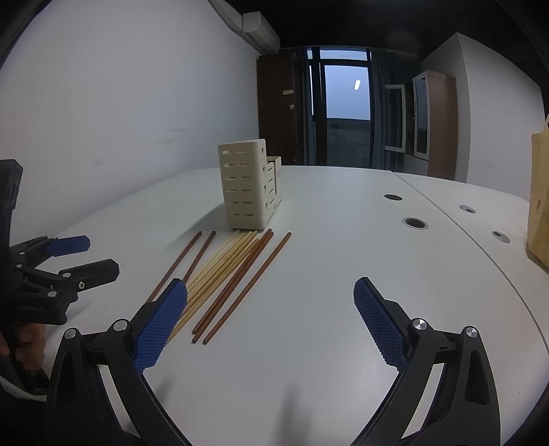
depth of the spot at pixel (367,288)
1. 6.3 cm
2. 9.6 cm
3. 4.1 cm
-> 2
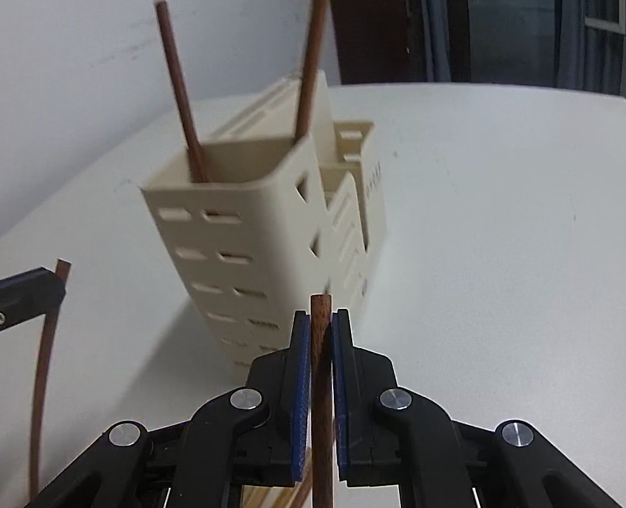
depth of the spot at pixel (517,7)
1. 23.2 cm
2. 50.2 cm
3. 108.6 cm
4. 235.0 cm
-> 4
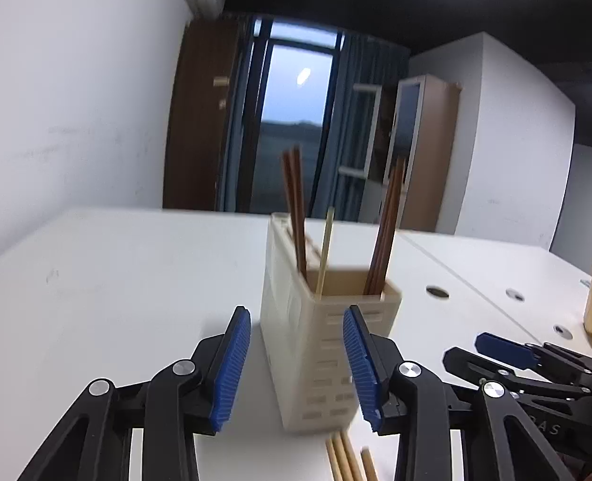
depth of the spot at pixel (194,198)
1. 399.1 cm
2. 221.5 cm
-> 2
